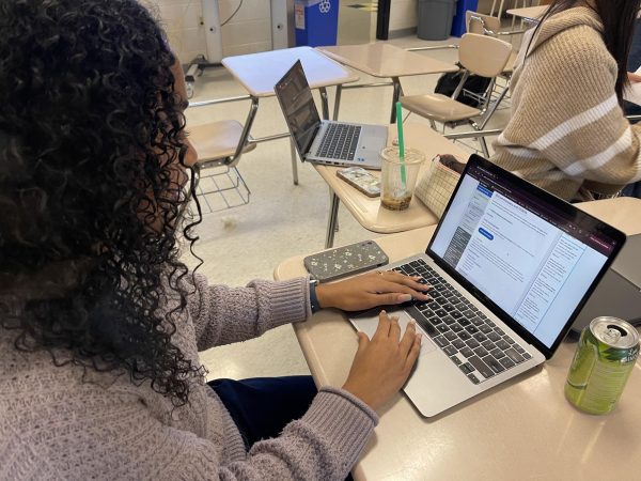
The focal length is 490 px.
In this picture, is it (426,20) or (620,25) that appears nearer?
(620,25)

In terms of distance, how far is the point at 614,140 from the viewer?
1.16 m

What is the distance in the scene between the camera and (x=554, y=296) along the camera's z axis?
2.47ft

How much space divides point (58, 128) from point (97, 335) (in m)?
0.22

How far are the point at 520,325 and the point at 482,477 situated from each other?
0.27 metres

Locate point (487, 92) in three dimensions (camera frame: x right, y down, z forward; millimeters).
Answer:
(1001, -886, 2926)

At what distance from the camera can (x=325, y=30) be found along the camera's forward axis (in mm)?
4902

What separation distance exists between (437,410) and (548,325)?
23 cm

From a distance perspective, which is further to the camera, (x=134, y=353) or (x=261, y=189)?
(x=261, y=189)

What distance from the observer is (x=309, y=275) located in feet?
3.28

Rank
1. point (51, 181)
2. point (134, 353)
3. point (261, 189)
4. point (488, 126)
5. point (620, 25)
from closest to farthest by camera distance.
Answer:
1. point (51, 181)
2. point (134, 353)
3. point (620, 25)
4. point (261, 189)
5. point (488, 126)

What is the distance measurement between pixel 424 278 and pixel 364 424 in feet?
1.18

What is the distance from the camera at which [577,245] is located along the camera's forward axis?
0.72m

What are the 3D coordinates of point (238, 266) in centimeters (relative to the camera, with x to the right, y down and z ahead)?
(-37, 12, 222)

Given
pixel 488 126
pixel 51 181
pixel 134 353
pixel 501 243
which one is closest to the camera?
pixel 51 181

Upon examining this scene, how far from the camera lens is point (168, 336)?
62 centimetres

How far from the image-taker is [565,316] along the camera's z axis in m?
0.74

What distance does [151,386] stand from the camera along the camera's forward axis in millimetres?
566

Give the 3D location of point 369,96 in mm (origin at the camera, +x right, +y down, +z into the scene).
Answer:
(420, -1242, 4223)

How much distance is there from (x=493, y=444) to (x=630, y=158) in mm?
902

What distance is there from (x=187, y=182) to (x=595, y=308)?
0.70 metres

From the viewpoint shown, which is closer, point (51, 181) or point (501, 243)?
point (51, 181)

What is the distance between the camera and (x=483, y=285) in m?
0.88
